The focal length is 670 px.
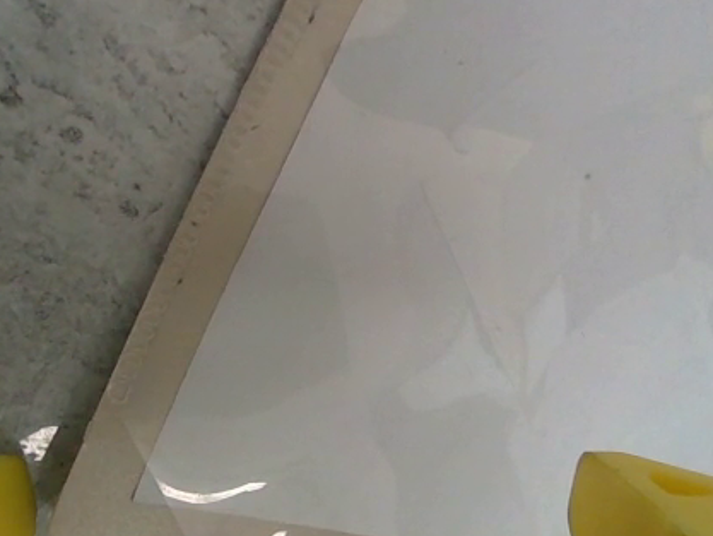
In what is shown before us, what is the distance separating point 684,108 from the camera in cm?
13.8

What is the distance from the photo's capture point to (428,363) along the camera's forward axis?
124mm

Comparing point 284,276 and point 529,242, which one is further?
point 529,242

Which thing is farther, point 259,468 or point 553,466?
point 553,466

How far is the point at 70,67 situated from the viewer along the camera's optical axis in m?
0.076

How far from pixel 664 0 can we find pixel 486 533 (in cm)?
11.2

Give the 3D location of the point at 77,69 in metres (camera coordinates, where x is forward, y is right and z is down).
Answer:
(0.077, -0.034, -0.024)

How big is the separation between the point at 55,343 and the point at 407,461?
70mm

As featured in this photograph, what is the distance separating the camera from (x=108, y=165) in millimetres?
82

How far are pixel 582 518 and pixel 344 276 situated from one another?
0.155ft

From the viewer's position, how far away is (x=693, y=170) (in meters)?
0.145

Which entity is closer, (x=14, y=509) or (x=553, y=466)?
(x=14, y=509)

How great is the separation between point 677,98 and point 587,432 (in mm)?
74

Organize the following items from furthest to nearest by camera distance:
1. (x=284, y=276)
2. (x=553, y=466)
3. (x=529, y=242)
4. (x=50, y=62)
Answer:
(x=553, y=466) > (x=529, y=242) > (x=284, y=276) > (x=50, y=62)

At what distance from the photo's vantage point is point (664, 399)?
0.169m

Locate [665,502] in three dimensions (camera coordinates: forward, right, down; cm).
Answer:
(7.7, 3.4, 2.5)

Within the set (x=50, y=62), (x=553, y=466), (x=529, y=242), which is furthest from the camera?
(x=553, y=466)

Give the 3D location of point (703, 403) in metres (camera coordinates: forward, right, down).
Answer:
(0.180, 0.087, 0.034)

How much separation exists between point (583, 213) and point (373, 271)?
47 mm

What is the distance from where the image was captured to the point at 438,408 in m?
0.129

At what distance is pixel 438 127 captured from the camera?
0.107m

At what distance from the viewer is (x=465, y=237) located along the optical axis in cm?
11.8
